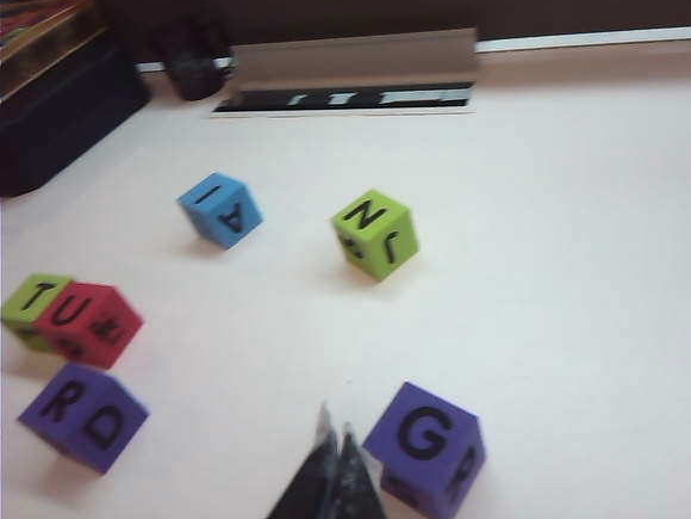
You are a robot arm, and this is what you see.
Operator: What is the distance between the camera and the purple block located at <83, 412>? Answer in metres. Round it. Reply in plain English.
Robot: About 0.37 meters from the camera.
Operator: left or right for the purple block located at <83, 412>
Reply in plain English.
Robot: Looks like left.
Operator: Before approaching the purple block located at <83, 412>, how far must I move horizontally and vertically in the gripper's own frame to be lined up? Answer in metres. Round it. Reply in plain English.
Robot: Move the gripper 0.20 meters to the left and 0.22 meters down.
